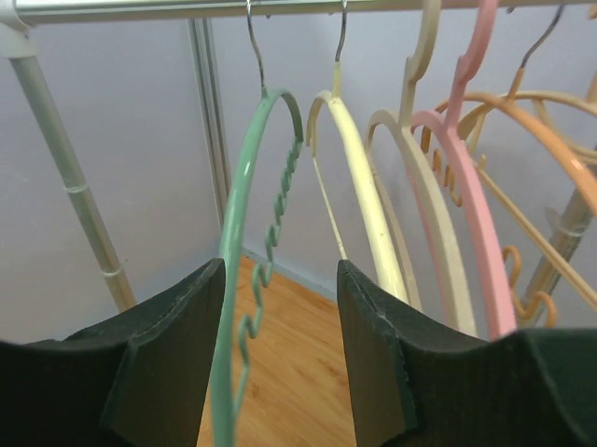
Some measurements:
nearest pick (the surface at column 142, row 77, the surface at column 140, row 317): the surface at column 140, row 317
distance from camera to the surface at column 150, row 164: 68.7cm
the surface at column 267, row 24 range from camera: 58.6cm
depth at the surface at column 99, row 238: 40.6cm
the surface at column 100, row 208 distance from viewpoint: 63.5cm
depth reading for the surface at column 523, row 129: 43.2cm
